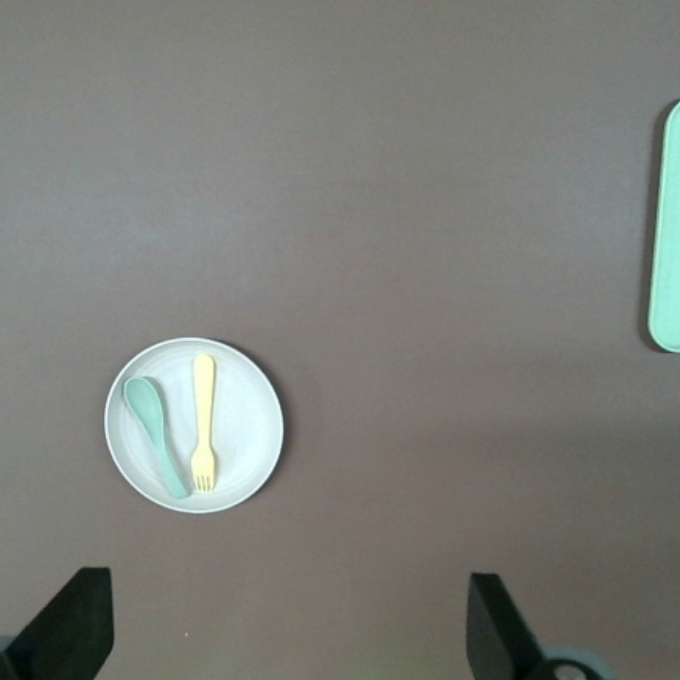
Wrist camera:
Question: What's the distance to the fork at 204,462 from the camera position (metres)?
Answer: Estimated at 0.68 metres.

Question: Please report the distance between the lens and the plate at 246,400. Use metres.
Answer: The depth is 0.68 metres.

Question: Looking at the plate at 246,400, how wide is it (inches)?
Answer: My estimate is 8 inches.

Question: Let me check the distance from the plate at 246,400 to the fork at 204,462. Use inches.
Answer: Somewhere around 3 inches.

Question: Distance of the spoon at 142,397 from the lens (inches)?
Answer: I'd estimate 27 inches.

